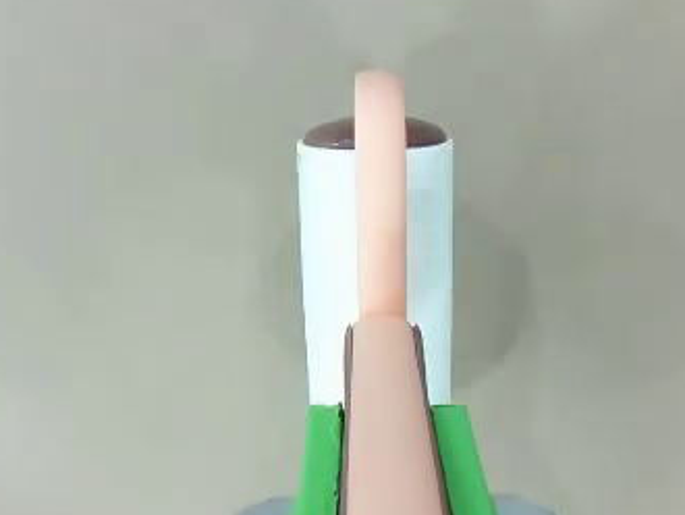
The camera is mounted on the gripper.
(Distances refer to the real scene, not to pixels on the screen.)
point-to-point distance the point at (111, 219)–the point at (279, 38)	11 centimetres
depth of the point at (555, 472)	29 centimetres
distance from camera to the point at (497, 61)	27 centimetres
the point at (111, 219) range from camera	32 centimetres
the point at (279, 38) depth	28 centimetres
measured depth of the point at (206, 121)	30 centimetres
